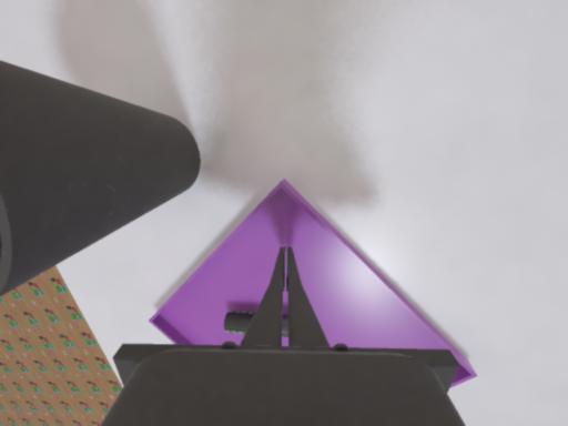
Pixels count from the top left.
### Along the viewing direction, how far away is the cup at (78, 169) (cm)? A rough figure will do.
7 cm

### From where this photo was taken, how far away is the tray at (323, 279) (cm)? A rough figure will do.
16 cm

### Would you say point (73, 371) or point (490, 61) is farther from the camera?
point (73, 371)

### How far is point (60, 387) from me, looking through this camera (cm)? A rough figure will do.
162 cm

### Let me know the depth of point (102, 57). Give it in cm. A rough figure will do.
14 cm

